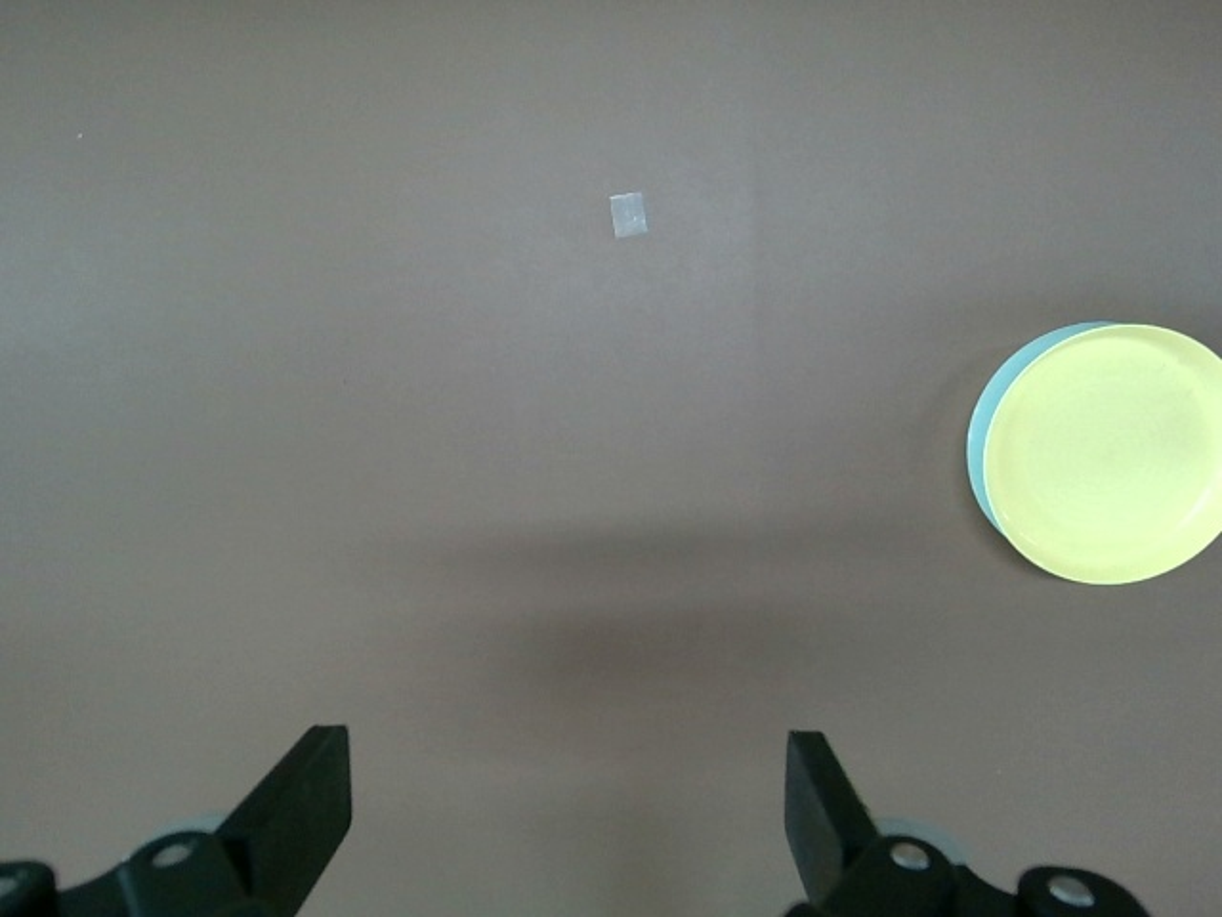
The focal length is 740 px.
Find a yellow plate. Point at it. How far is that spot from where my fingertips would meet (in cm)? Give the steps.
Where the fingertips would meet: pixel (570, 746), depth ≈ 16.4 cm
Yellow plate: pixel (1104, 434), depth ≈ 54.1 cm
Forward = object depth - fingertip depth = 54.1 - 16.4 = 37.7 cm
Right of the fingertips ≈ 37.0 cm
Down from the fingertips ≈ -8.6 cm
Total distance = √(forward² + right² + down²) = √(37.7² + 37.0² + (-8.6)²) = 53.5 cm
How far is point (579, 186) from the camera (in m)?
0.542
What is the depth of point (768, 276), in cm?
54.4
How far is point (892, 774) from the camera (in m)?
0.593
